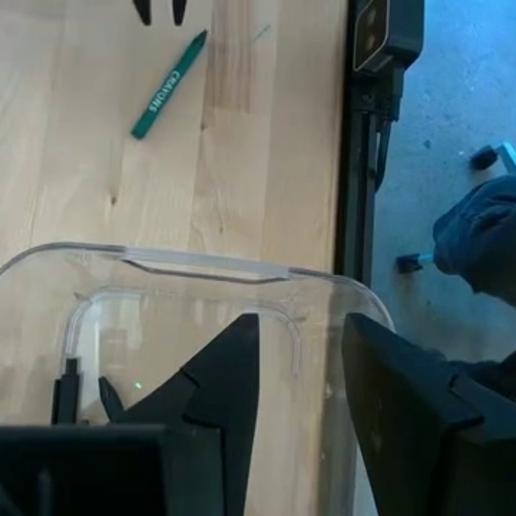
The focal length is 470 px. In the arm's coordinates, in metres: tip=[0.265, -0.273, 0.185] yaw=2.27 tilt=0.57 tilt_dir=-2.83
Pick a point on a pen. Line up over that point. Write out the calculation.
Pen: at (162, 95)
Spot straight below the gripper: (203, 345)
Offset right in the image ≈ -0.031 m
Offset up in the image ≈ 0.161 m
Image right, in the arm's axes = (cos(yaw), sin(yaw)) = (cos(2.27), sin(2.27)) = (-0.644, 0.765)
Image up, in the arm's axes = (-sin(yaw), cos(yaw)) = (-0.765, -0.644)
Move = offset right × image right + offset up × image up = -0.031 × (-0.644, 0.765) + 0.161 × (-0.765, -0.644) = (-0.103, -0.127) m
Goal = tip + move = (0.265, -0.273) + (-0.103, -0.127) = (0.162, -0.400) m
Distance to move = √((-0.103)² + (-0.127)²) = 0.164 m
Lined up to begin with (within 0.02 m)? 0.164 ≥ 0.02, so no
